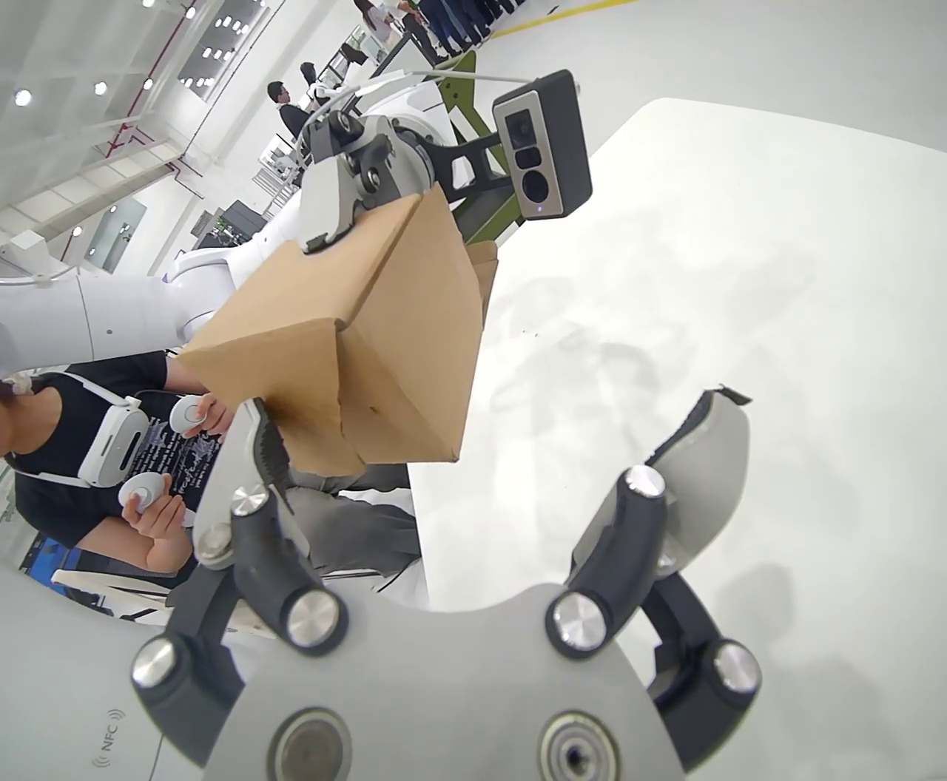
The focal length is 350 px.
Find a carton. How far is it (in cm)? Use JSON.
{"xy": [356, 340], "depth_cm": 10.3}
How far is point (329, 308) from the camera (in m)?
0.104
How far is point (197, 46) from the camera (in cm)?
443.8
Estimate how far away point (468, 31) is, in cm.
367.2
